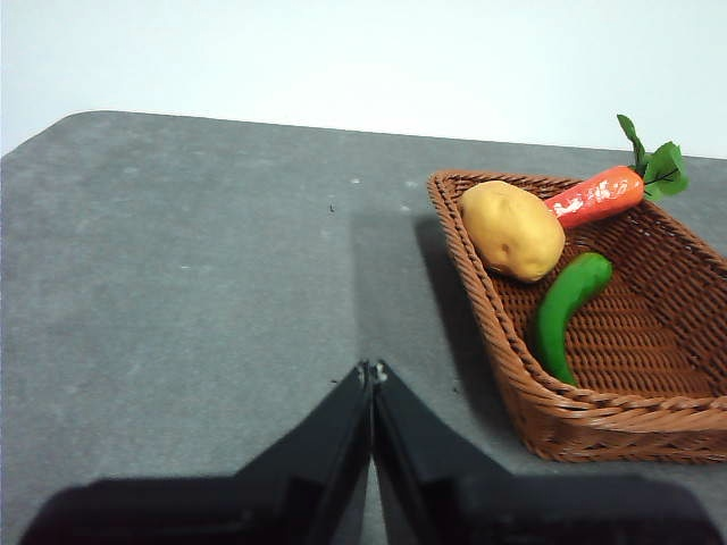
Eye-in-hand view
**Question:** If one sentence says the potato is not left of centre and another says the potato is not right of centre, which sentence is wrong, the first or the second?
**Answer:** the second

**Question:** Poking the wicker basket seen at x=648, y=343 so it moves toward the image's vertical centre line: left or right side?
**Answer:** right

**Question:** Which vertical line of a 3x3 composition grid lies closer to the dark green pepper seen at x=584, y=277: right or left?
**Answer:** right

